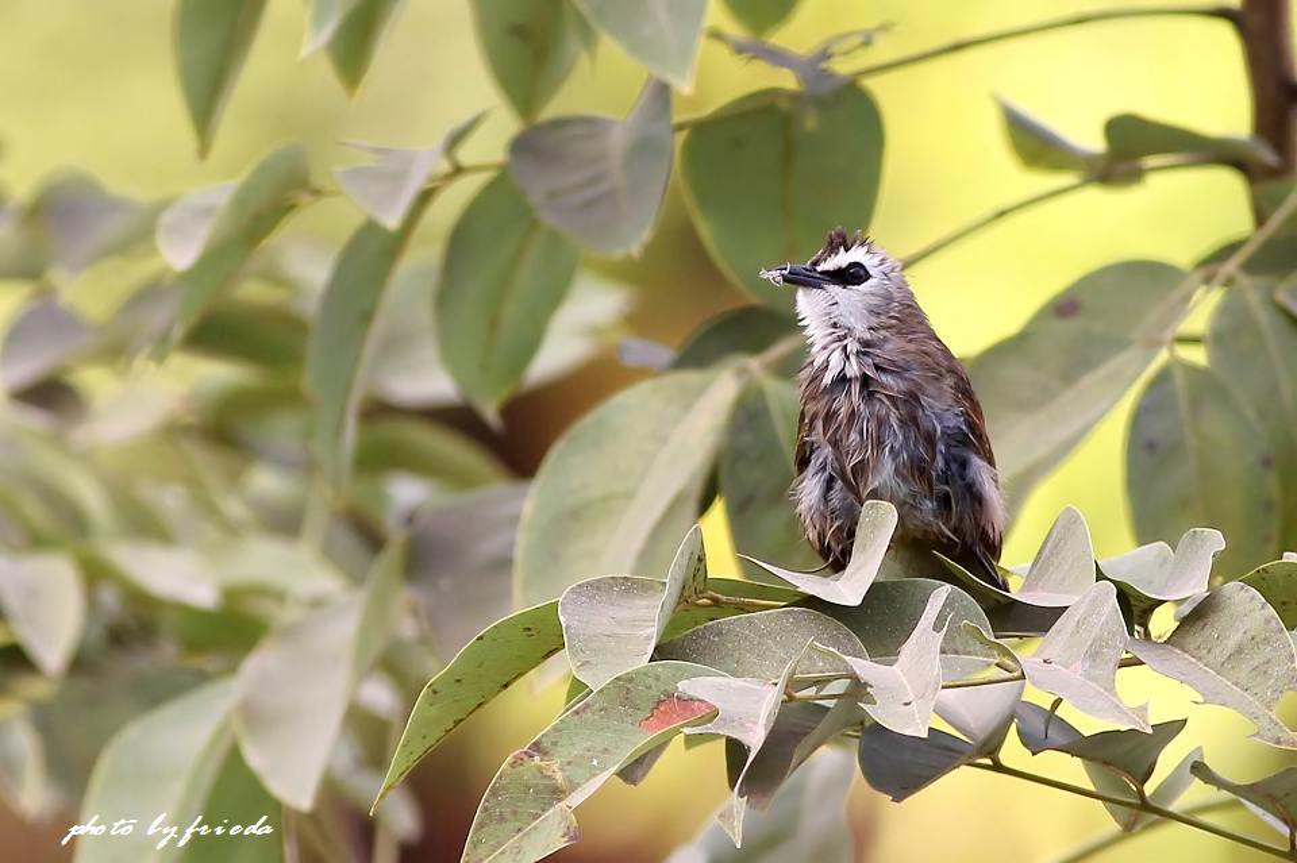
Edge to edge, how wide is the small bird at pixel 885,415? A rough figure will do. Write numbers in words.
Seven centimetres.
